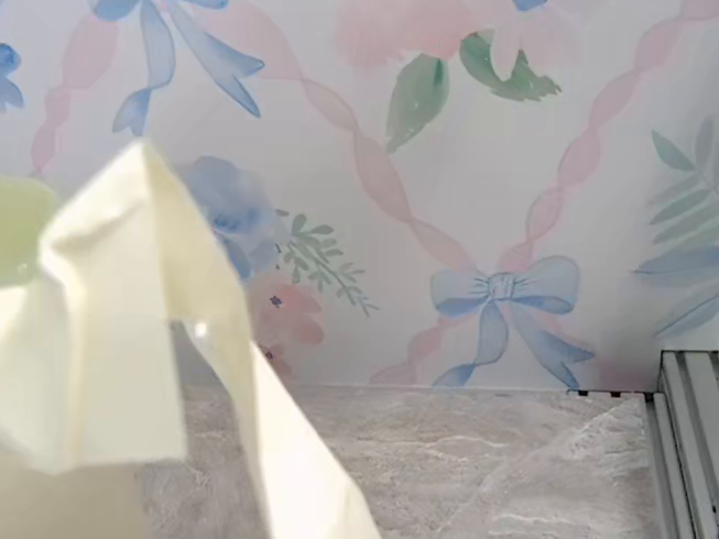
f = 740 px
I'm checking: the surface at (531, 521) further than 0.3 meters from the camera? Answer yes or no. Yes.
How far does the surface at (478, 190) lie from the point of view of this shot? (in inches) Maybe 26.9 inches.
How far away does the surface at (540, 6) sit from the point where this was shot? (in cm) The depth is 59.9 centimeters.
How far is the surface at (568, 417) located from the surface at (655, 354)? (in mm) Around 132 millimeters, point to point.
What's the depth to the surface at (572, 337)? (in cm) It's about 73.8 centimeters away.
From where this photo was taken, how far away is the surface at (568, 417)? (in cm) The depth is 66.3 centimeters.
